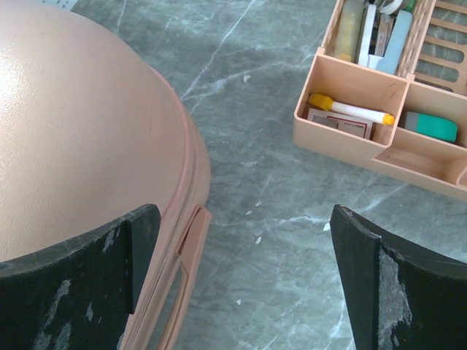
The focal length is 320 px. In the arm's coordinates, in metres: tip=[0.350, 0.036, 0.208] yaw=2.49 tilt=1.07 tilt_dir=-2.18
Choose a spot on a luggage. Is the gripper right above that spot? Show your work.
Luggage: at (76, 165)
Going straight down, the gripper lands at: (268, 226)
Gap right in the image ≈ -0.075 m
Gap up in the image ≈ 0.021 m
Image right, in the arm's axes = (cos(yaw), sin(yaw)) = (cos(2.49), sin(2.49)) = (-0.795, 0.606)
Image up, in the arm's axes = (-sin(yaw), cos(yaw)) = (-0.606, -0.795)
Move = gap right * image right + gap up * image up = -0.075 * (-0.795, 0.606) + 0.021 * (-0.606, -0.795) = (0.047, -0.062) m
Target = tip + move = (0.350, 0.036) + (0.047, -0.062) = (0.397, -0.026) m
Length of the move = sqrt(0.047^2 + (-0.062)^2) = 0.078 m
Lined up (within 0.02 m)? 0.078 >= 0.02, so no
